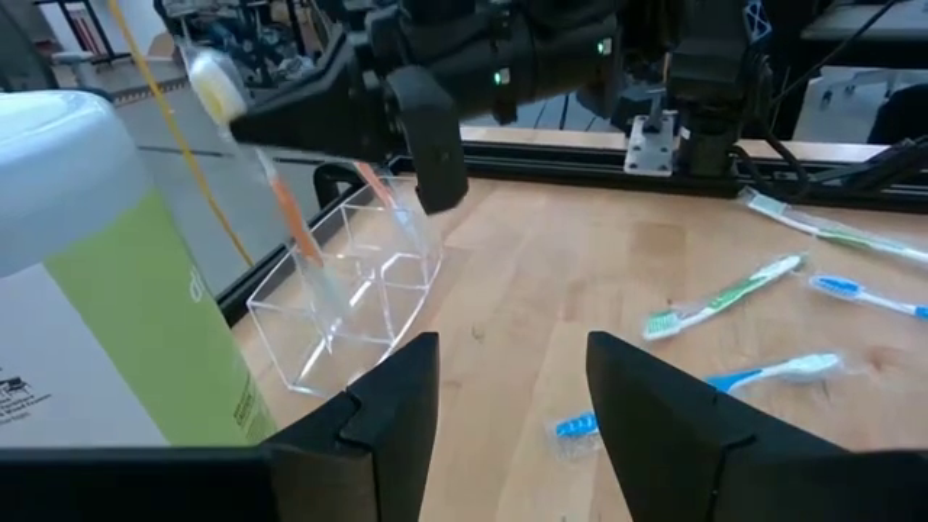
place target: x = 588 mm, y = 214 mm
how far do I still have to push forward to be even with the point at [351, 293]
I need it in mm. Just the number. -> 281
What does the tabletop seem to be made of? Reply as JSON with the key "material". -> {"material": "wood"}
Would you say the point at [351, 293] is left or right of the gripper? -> left
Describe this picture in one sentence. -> A black robot arm holds a toothbrush over a clear divided holder on a wooden table, with several more toothbrushes lying on the right and a green and white container on the left.
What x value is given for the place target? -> The place target's x value is 588 mm.
